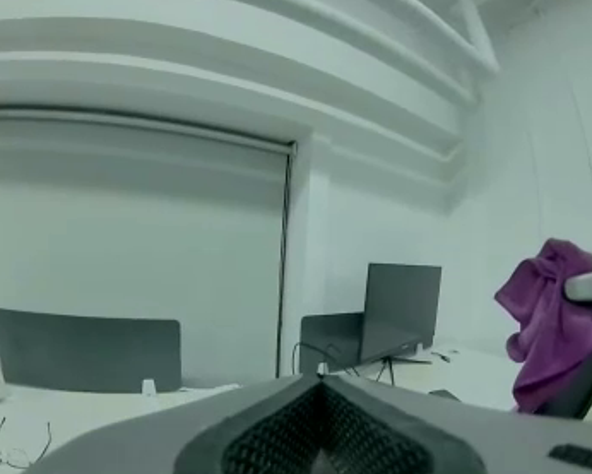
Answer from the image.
Q: what is distance between point (x=532, y=180) and the cloth at pixel (x=544, y=319)
A: 143.1 centimeters
Q: Range to the cloth at pixel (x=544, y=319)?
A: 18.6 centimeters
Q: How far back from the lens is point (x=532, y=180)?
A: 107.5 centimeters
Q: Is the separation between point (x=368, y=206) and the camera under 300 centimeters? True or false?
A: true
Q: Camera-to-point (x=471, y=153) range?
A: 140.2 centimeters
Q: How far is point (x=471, y=153) located from point (x=368, y=206)?
A: 89.0 centimeters
